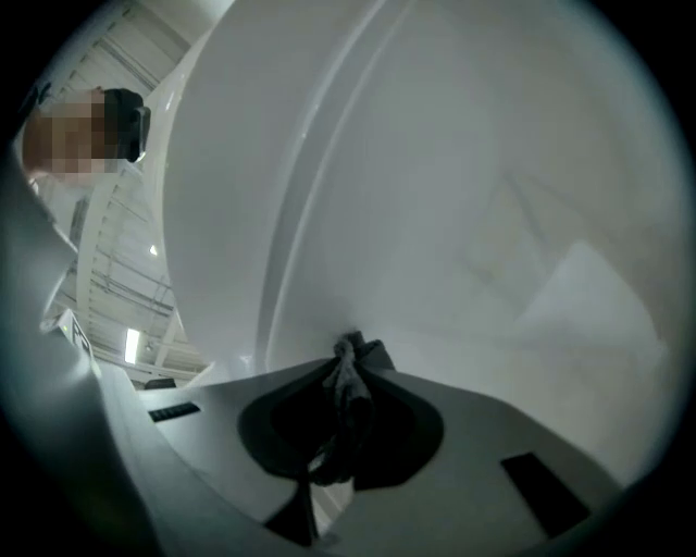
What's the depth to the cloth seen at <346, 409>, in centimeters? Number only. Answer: 7.7
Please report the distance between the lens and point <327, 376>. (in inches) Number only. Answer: 3.4
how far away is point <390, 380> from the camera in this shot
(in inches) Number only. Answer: 2.9
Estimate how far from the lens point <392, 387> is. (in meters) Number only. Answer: 0.069
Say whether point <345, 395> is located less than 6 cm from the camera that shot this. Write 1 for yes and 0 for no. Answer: 0
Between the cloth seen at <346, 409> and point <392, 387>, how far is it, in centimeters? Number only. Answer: 3.2
